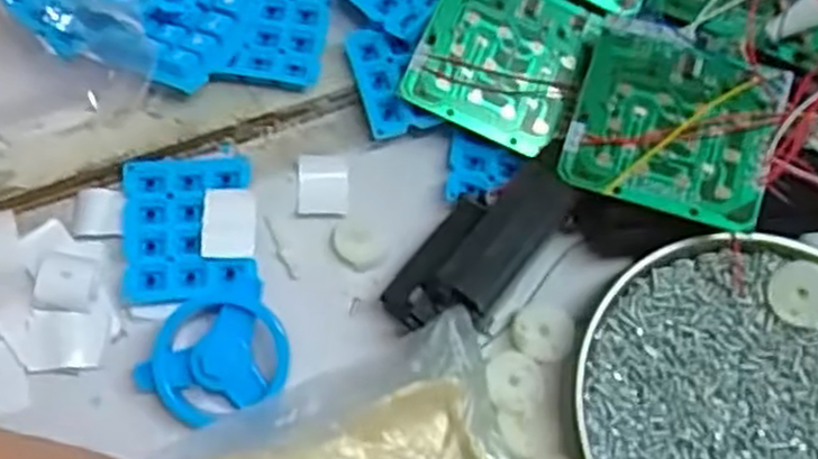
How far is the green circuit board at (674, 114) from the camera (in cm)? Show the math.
Endpoints: (577, 94), (770, 149)
Real span ≈ 7.6 cm
Span in the image = √((770 - 577)² + (149 - 94)²) = 201 px
Focal length ≈ 870 px
Distance = focal length × real span / span in the image = 870 × 7.6 / 201 = 32.9 cm
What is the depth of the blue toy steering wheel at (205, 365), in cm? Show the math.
Endpoints: (134, 368), (289, 367)
Real span ≈ 5.6 cm
Span in the image = √((289 - 134)² + (368 - 367)²) = 155 px
Distance = focal length × real span / span in the image = 870 × 5.6 / 155 = 31.4 cm
